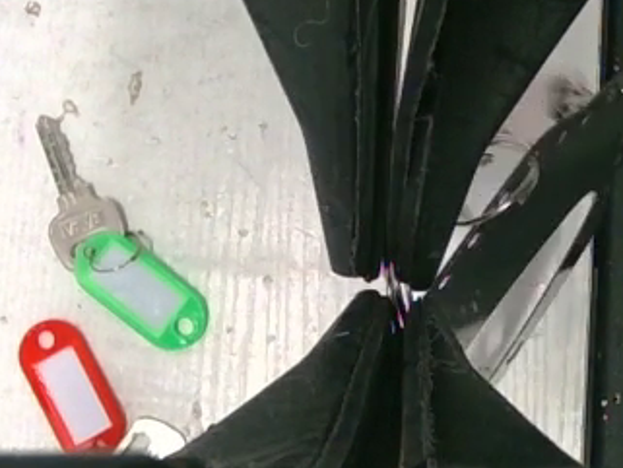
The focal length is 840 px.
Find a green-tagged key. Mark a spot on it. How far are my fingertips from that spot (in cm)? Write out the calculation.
Where the fingertips would meet: at (401, 310), depth ≈ 14.9 cm
Green-tagged key: at (123, 276), depth ≈ 27.7 cm
Ahead = object depth - fingertip depth = 27.7 - 14.9 = 12.8 cm
Right of the fingertips ≈ -9.6 cm
Down from the fingertips ≈ 0.4 cm
Distance = √(ahead² + right² + down²) = √(12.8² + (-9.6)² + 0.4²) = 16.0 cm
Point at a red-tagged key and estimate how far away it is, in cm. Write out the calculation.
Location: (55, 354)
Opposite edges: (41, 403), (101, 372)
Size in the image = √((101 - 41)² + (403 - 372)²) = 68 px
Physical size ≈ 2.3 cm
Distance = focal length × physical size / size in the image = 840 × 2.3 / 68 = 28.4 cm
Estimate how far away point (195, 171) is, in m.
0.28
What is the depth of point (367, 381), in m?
0.10
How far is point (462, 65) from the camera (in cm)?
10.0
